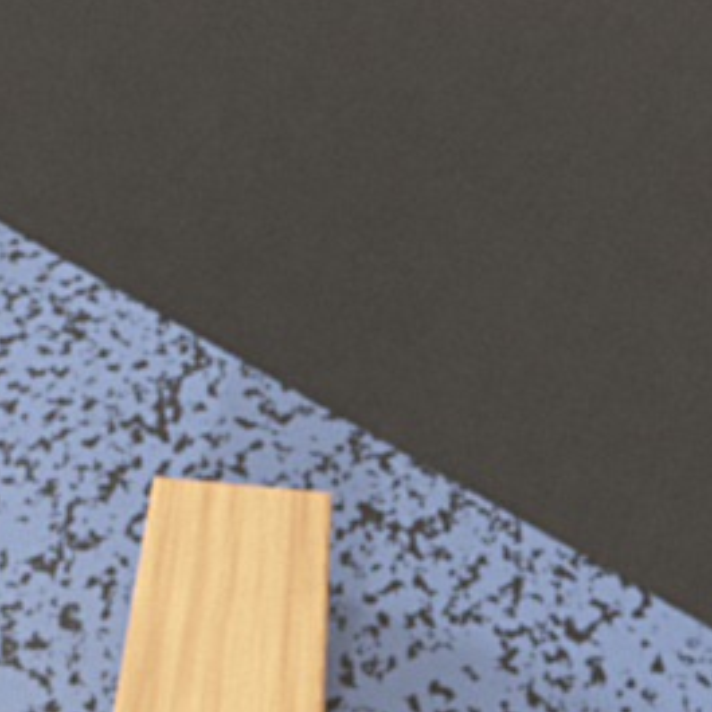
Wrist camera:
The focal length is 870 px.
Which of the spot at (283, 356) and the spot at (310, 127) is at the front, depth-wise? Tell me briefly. The nearer one is the spot at (283, 356).
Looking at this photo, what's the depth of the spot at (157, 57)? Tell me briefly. Approximately 1.73 metres.
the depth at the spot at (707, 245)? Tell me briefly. That's 1.58 metres.
